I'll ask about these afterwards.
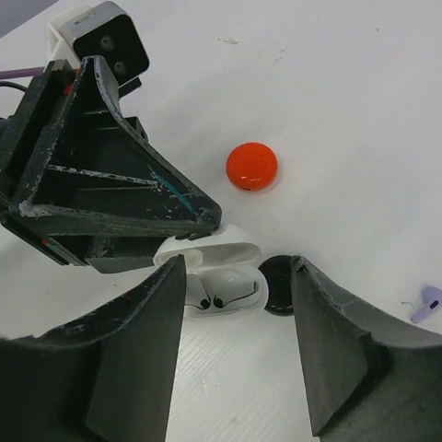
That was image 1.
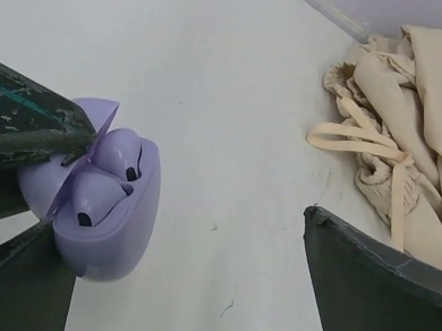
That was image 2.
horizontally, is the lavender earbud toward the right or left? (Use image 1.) right
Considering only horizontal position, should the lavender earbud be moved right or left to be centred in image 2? right
